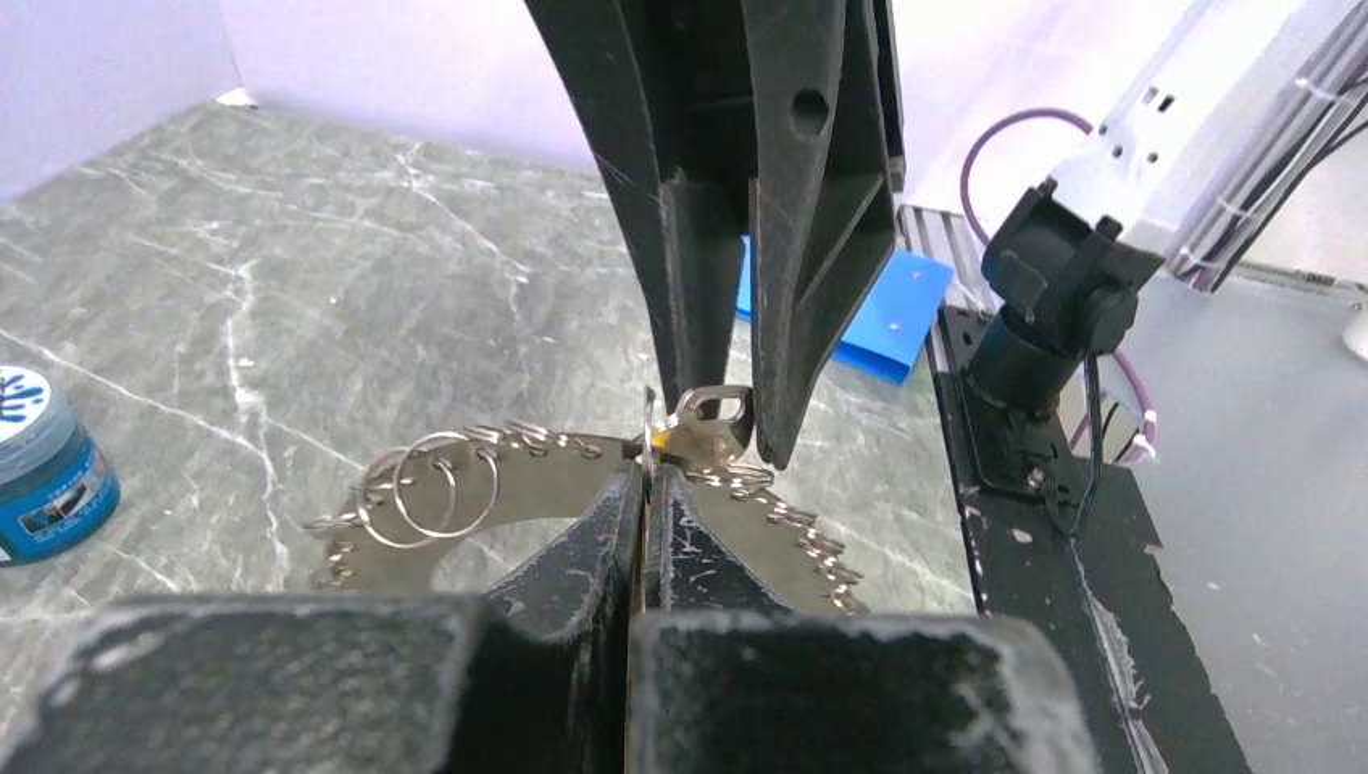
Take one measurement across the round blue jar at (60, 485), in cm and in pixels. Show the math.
True size ≈ 7.6 cm
Opposite edges: (60, 392), (60, 552)
Apparent size = 552 - 392 = 160 px
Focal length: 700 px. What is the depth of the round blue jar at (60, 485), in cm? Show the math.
Depth = focal length · true size / apparent size = 700 · 7.6 / 160 = 33.2 cm
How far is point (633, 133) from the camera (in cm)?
15.7
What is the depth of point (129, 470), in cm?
36.2
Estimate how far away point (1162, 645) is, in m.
0.366
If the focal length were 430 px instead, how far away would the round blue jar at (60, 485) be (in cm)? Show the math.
Depth = focal length · true size / apparent size = 430 · 7.6 / 160 = 20.4 cm
